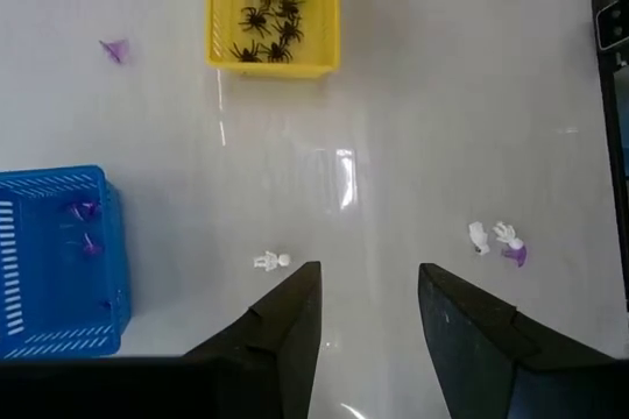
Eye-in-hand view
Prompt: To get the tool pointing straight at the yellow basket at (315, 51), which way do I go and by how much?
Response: Left: 3.4cm / up: 7.9cm

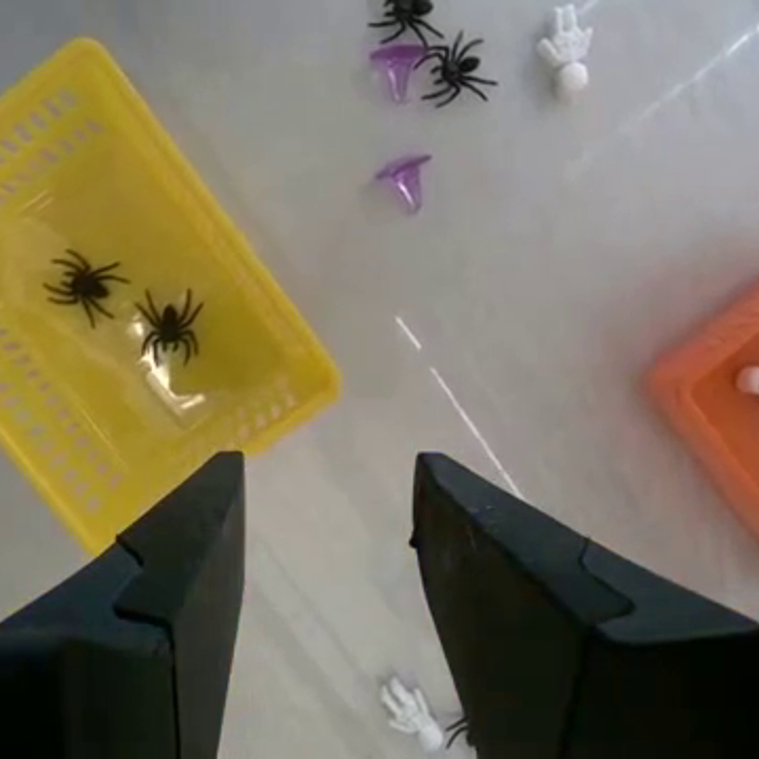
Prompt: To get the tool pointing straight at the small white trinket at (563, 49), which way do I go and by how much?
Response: Right: 10.6cm / up: 8.3cm

